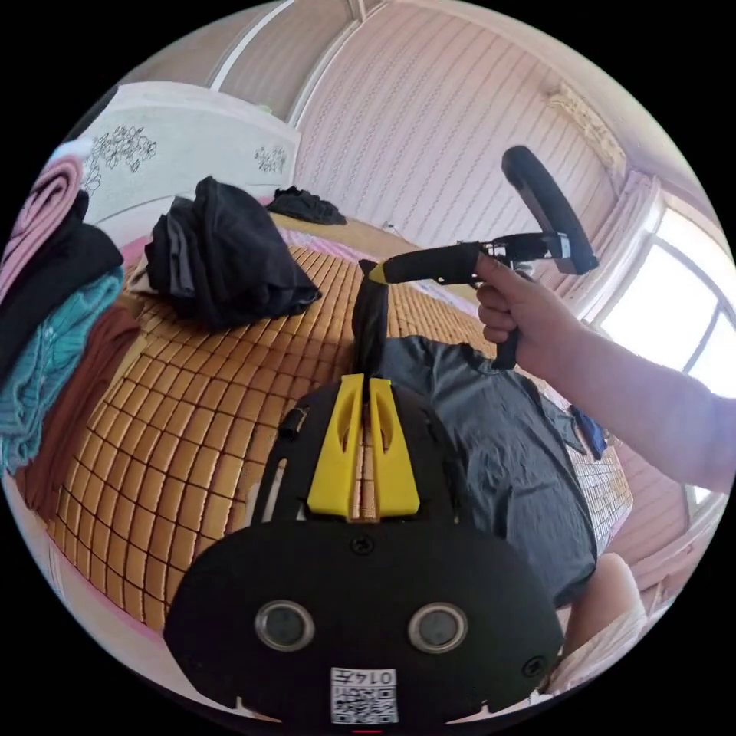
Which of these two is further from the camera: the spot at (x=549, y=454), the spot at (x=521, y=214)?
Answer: spot at (x=521, y=214)
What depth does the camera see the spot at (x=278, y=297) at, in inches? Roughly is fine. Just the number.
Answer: 12
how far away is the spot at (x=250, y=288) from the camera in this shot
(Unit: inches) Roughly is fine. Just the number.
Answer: 10
